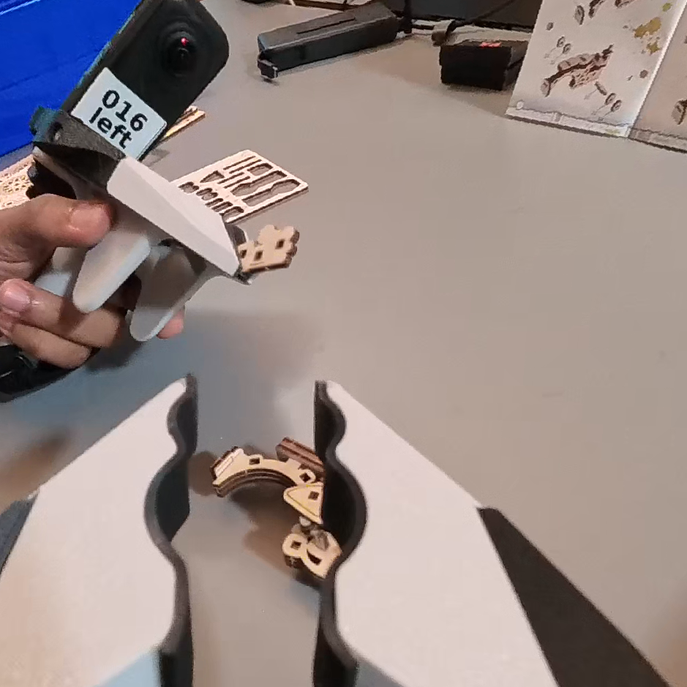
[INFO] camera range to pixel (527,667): 7 cm
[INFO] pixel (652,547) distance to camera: 21 cm
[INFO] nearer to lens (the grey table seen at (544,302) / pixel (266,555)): Pixel (266,555)
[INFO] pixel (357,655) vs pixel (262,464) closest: Pixel (357,655)
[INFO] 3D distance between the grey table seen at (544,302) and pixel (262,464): 17 cm
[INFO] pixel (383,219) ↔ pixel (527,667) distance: 34 cm
